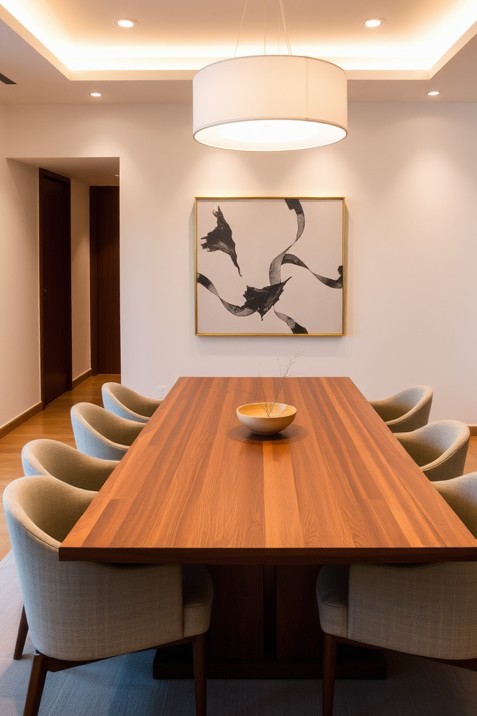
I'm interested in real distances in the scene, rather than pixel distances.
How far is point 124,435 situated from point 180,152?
8.60 ft

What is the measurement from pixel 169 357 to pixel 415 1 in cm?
304

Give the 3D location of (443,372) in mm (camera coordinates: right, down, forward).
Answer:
(1628, 107, 4898)

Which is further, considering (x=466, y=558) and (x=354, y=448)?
(x=354, y=448)

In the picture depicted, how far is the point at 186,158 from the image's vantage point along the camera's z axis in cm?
475

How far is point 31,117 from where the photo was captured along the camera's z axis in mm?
4824

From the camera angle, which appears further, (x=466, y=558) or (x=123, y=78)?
(x=123, y=78)

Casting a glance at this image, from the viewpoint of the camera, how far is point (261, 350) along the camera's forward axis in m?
4.95

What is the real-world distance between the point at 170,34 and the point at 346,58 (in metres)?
1.26

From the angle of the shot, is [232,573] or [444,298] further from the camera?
[444,298]

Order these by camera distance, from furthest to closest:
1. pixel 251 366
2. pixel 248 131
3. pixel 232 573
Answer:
pixel 251 366 → pixel 248 131 → pixel 232 573

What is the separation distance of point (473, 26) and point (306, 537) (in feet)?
9.82

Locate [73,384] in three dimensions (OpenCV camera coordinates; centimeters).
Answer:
(-180, 28, 687)

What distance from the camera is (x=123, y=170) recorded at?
188 inches

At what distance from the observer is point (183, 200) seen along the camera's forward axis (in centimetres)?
480

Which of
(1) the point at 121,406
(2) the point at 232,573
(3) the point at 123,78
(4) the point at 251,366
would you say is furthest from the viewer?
(4) the point at 251,366

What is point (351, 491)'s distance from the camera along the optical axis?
189 cm

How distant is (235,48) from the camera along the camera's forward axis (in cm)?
414

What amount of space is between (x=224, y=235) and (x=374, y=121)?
147 centimetres

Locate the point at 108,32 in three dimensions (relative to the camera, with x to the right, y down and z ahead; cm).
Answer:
(-86, -214, 392)

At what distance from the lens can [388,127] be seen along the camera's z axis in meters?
4.65

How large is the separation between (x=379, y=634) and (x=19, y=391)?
14.1 feet

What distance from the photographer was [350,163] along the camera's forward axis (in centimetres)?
470
